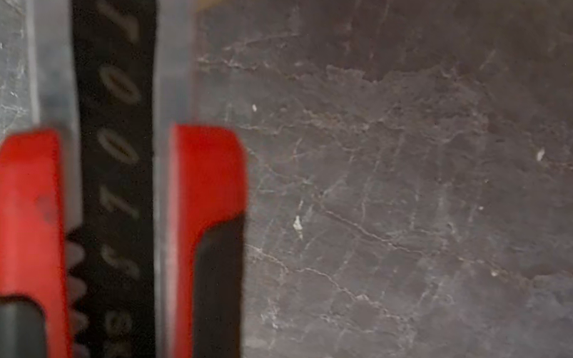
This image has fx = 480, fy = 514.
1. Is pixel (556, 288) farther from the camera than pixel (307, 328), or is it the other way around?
Between pixel (307, 328) and pixel (556, 288), the one that lies farther from the camera is pixel (556, 288).
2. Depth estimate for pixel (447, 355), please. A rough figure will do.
Along the camera's viewing axis, pixel (447, 355) is 0.33m out.
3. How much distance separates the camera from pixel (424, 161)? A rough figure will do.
The camera's distance to pixel (424, 161) comes out to 0.29m.
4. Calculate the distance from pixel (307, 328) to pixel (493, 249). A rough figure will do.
The vector from pixel (307, 328) to pixel (493, 249) has a length of 0.11m.
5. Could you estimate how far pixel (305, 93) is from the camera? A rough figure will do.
The image puts pixel (305, 93) at a depth of 0.25m.
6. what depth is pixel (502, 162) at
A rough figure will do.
Seen from the camera, pixel (502, 162) lies at a depth of 0.31m.
